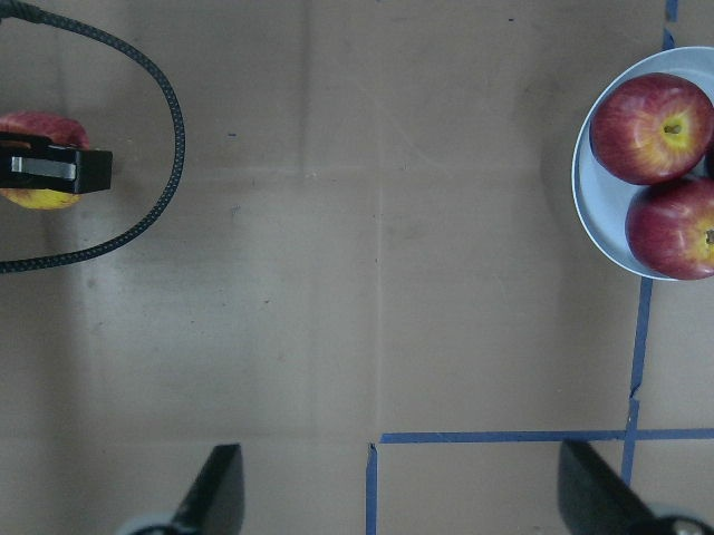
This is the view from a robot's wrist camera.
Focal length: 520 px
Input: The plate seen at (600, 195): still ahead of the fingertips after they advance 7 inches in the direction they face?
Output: yes
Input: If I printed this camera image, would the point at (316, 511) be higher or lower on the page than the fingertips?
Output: lower
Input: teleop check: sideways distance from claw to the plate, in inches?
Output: 7.4 right
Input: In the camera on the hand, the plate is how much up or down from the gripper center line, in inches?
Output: 3.4 up
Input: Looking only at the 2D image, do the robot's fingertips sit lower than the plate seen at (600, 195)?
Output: yes
